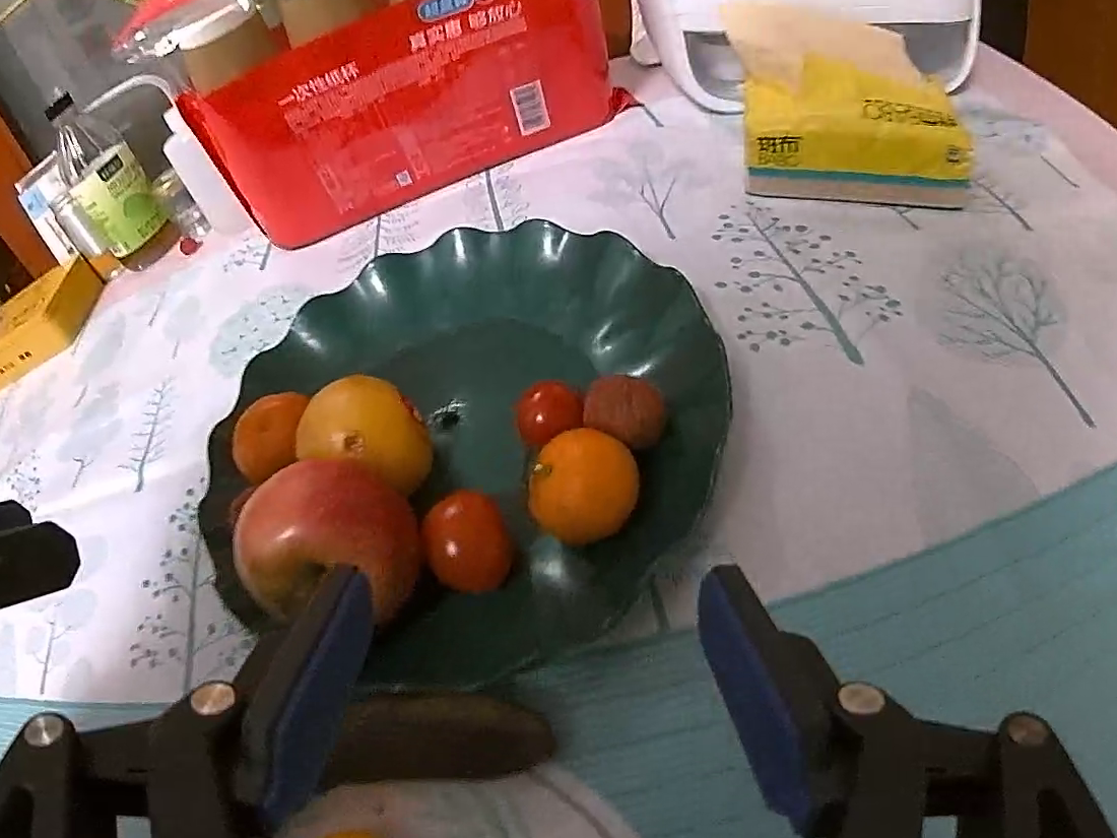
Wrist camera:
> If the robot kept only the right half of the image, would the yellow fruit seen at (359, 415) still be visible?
no
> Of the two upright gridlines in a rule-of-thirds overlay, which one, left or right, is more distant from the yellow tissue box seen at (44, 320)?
right
